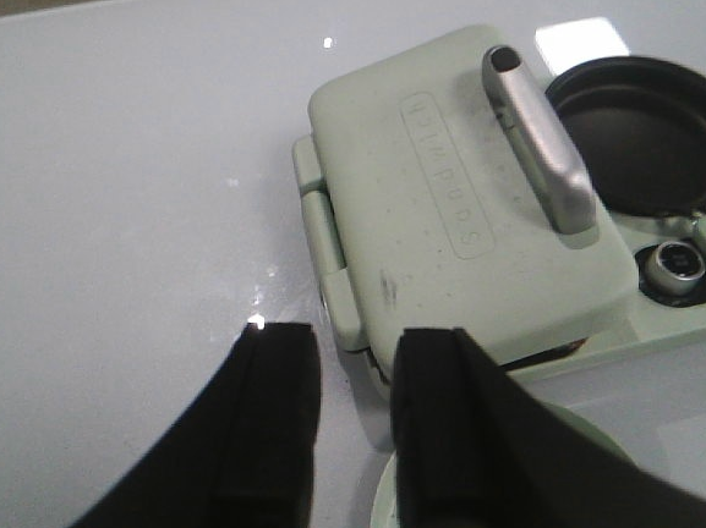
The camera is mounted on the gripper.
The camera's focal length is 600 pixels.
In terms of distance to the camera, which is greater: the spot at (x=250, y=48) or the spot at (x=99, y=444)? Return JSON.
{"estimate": "spot at (x=250, y=48)"}
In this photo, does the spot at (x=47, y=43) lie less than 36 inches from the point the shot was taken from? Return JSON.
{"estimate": true}
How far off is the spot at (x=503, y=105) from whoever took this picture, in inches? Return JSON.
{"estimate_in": 16.5}
